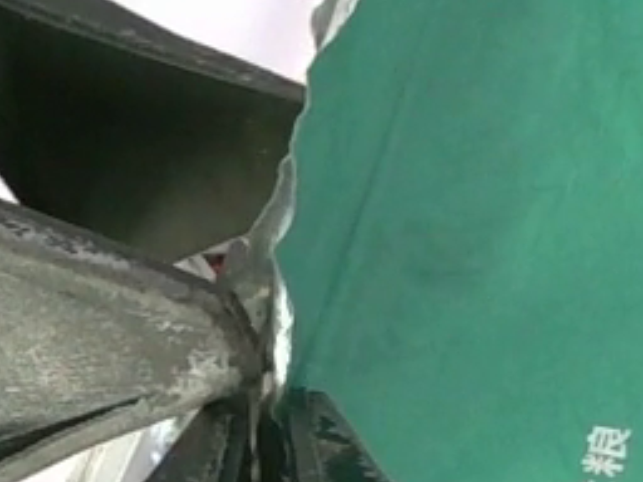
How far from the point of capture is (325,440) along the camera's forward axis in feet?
0.394

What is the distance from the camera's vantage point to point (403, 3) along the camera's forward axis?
14.3 centimetres

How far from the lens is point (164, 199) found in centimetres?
18.6

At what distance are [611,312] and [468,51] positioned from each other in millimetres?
48

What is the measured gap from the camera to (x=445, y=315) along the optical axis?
0.514 feet

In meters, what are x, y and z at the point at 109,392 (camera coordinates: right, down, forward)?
(-0.027, 0.020, 0.138)

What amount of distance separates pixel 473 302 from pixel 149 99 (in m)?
0.063

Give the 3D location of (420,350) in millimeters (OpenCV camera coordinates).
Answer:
(14, 16, 156)

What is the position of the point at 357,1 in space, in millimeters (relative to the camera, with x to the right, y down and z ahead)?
(4, -31, 141)

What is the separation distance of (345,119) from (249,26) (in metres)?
0.586

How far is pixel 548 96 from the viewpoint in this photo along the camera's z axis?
0.156 m

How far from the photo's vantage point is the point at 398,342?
15.4 centimetres

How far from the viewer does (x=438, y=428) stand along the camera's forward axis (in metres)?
0.160

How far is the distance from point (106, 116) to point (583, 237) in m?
0.080

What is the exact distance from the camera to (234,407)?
0.420ft

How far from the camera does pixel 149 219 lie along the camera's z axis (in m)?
0.188
